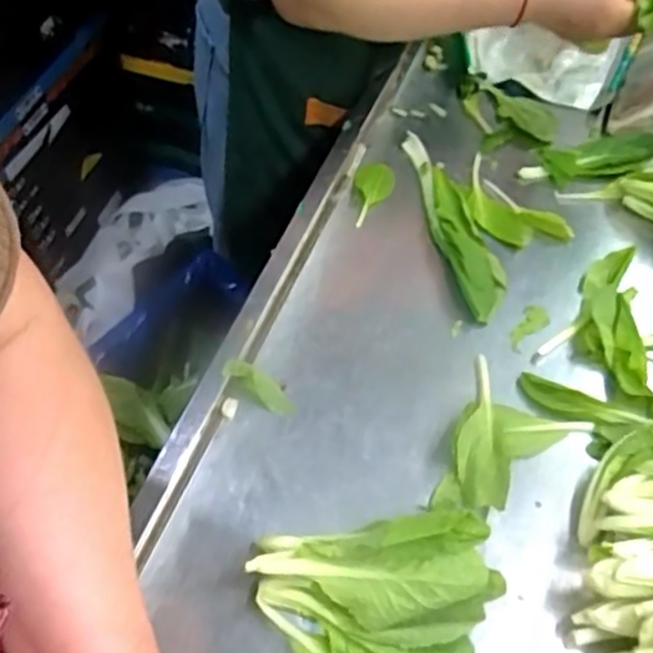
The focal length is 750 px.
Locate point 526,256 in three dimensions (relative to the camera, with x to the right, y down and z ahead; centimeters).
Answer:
(18.9, -6.7, 71.1)

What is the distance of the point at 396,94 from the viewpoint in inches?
32.63

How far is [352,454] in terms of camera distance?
58.6 centimetres

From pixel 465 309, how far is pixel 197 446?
0.854 ft

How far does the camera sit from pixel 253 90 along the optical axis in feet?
2.711

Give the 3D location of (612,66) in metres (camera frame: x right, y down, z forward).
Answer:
(0.330, -0.300, 0.861)

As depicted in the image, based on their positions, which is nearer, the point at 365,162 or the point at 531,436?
the point at 531,436

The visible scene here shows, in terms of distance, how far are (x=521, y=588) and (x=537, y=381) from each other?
0.165m

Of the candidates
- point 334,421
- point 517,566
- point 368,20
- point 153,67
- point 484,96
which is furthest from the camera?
point 153,67

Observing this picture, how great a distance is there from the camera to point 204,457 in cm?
57.2

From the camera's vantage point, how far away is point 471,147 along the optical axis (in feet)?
2.607

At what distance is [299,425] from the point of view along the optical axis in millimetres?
596

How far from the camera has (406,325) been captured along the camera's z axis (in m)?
0.660

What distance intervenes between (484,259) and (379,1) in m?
0.244

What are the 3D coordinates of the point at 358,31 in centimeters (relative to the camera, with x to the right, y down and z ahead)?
(2.9, -26.9, 68.1)

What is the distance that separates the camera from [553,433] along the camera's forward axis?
59.7cm

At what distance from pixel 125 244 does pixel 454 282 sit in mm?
1062

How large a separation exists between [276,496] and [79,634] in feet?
0.745

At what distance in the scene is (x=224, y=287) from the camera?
3.064ft

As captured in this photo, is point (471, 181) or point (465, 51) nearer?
point (471, 181)

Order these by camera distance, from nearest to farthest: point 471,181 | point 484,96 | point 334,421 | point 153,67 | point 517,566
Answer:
point 517,566, point 334,421, point 471,181, point 484,96, point 153,67

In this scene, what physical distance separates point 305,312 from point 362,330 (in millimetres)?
53

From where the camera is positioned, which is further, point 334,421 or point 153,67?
point 153,67
